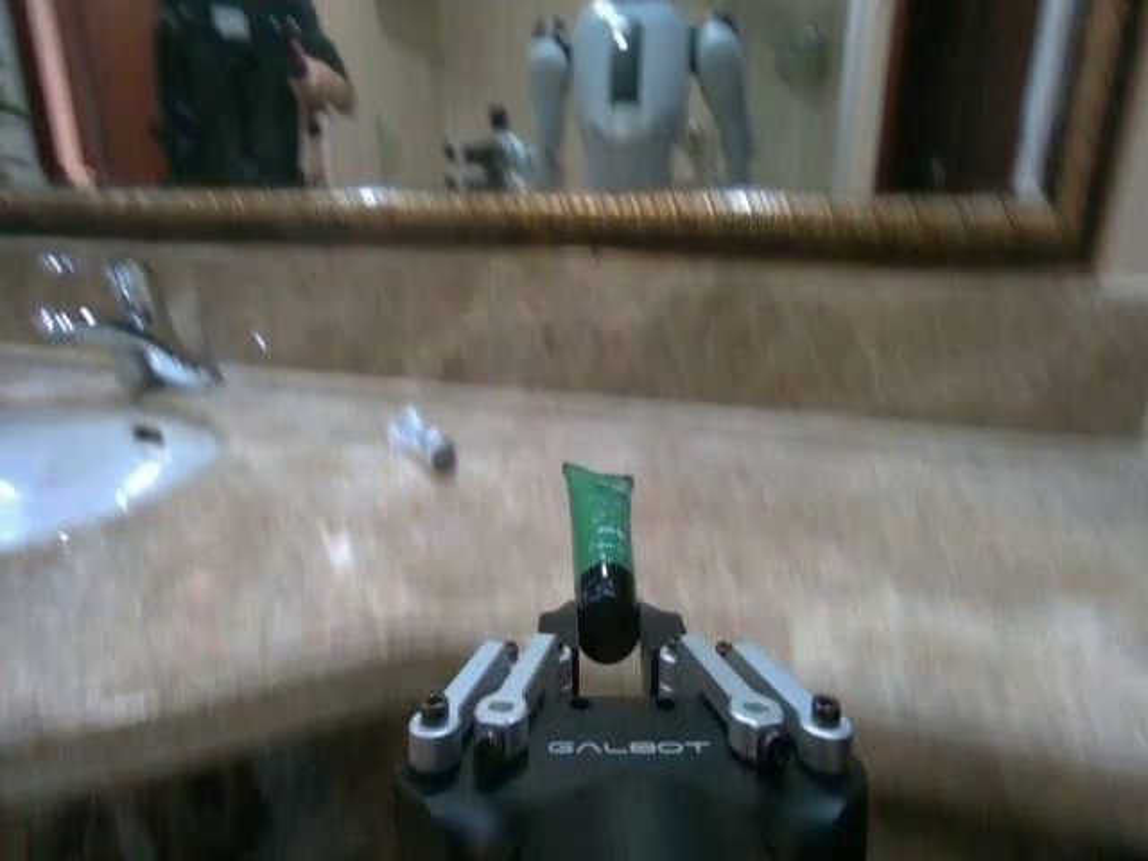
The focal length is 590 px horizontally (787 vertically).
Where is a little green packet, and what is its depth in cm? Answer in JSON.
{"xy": [600, 521], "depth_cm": 23.5}
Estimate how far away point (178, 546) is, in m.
0.42
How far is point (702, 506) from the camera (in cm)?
47.7
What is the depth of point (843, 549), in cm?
42.2
